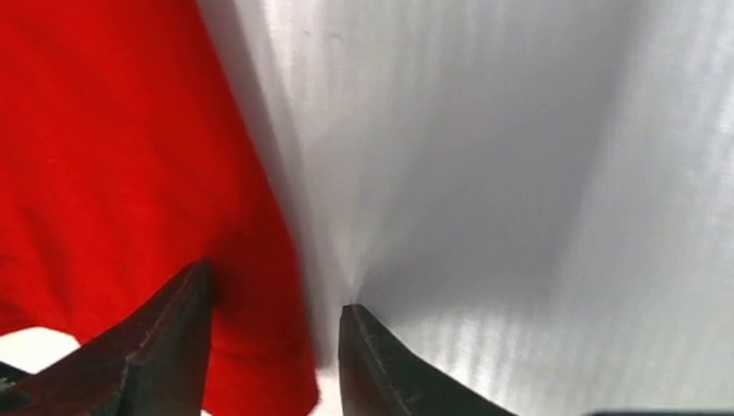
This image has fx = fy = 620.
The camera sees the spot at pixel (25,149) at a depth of 0.15 m.
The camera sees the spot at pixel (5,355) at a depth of 0.22 m.
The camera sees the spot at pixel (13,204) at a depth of 0.17 m.
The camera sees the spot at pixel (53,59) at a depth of 0.13 m.
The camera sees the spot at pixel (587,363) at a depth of 0.14 m.
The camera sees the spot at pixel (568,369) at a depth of 0.14 m.
